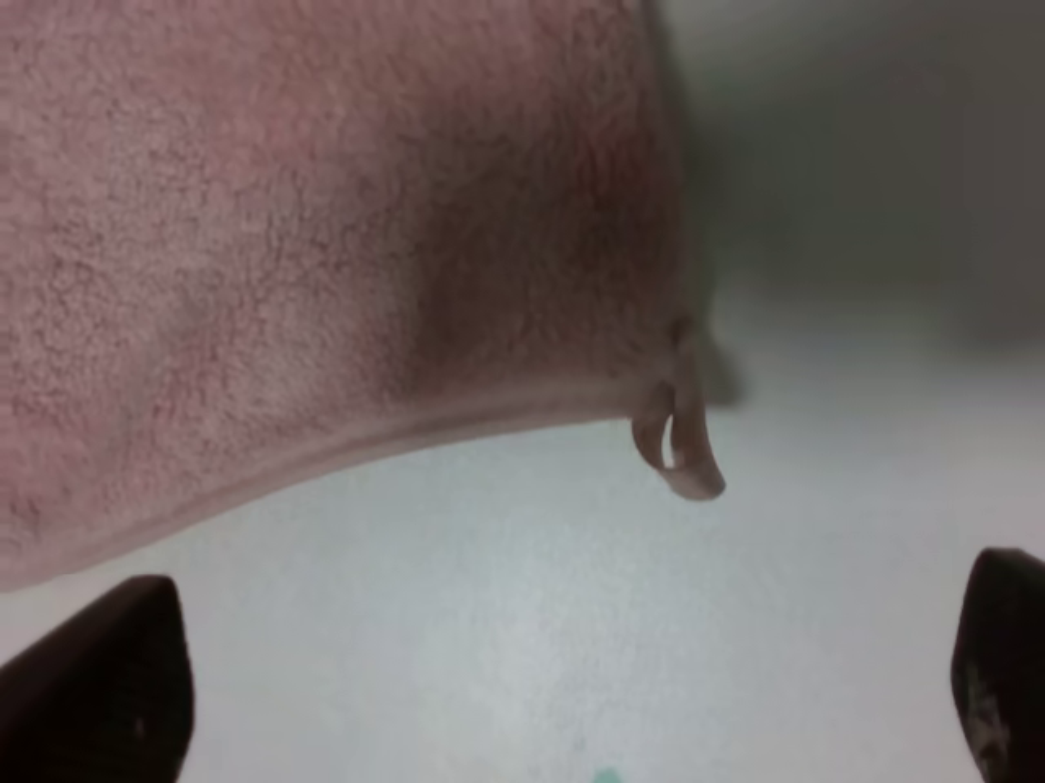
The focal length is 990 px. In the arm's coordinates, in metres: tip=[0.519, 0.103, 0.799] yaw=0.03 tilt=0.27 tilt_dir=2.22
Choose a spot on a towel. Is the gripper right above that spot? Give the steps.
Towel: at (320, 235)
Going straight down, the gripper lands at: (602, 491)
Error right in the image ≈ -0.050 m
Error up in the image ≈ 0.049 m
Image right, in the arm's axes = (cos(yaw), sin(yaw)) = (cos(0.03), sin(0.03)) = (1.000, 0.030)
Image up, in the arm's axes = (-sin(yaw), cos(yaw)) = (-0.030, 1.000)
Move = error right * image right + error up * image up = -0.050 * (1.000, 0.030) + 0.049 * (-0.030, 1.000) = (-0.051, 0.048) m
Goal = tip + move = (0.519, 0.103) + (-0.051, 0.048) = (0.468, 0.151) m
Length of the move = sqrt((-0.051)^2 + 0.048^2) = 0.070 m
Lined up (within 0.02 m)? 0.070 >= 0.02, so no
